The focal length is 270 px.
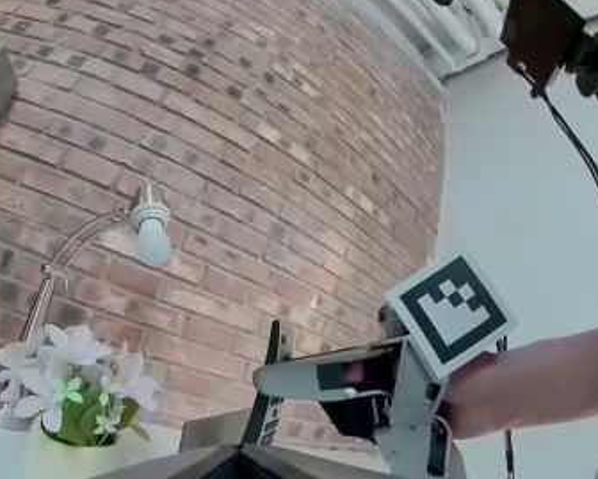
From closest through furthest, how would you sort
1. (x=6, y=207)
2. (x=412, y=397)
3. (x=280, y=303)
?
1. (x=412, y=397)
2. (x=6, y=207)
3. (x=280, y=303)

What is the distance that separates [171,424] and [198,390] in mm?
99

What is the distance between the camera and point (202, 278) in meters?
0.550

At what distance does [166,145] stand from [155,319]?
38.4 cm

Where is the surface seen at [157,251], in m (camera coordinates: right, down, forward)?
(-0.182, 0.009, 0.321)

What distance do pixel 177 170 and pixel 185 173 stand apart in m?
0.021

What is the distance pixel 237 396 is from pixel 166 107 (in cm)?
70.0

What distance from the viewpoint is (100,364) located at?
19.7 centimetres

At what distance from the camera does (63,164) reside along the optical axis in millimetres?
423

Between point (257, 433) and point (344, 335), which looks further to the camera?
point (344, 335)

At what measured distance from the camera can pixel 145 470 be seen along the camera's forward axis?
5.6cm

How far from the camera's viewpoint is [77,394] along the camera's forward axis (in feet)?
0.494

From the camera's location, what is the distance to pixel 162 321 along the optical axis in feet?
1.576

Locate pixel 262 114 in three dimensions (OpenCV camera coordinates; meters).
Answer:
(-0.086, -0.336, 0.724)

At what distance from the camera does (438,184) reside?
4.059 ft

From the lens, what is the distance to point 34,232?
1.208ft

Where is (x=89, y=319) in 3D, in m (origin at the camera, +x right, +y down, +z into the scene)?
(-0.395, 0.134, 0.397)

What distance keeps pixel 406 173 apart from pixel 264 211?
675 mm

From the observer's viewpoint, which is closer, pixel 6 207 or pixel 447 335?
pixel 447 335

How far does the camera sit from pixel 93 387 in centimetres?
17.3

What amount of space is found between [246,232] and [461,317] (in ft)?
1.741

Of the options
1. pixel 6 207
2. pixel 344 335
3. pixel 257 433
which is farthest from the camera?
pixel 344 335

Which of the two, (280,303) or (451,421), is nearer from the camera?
(451,421)
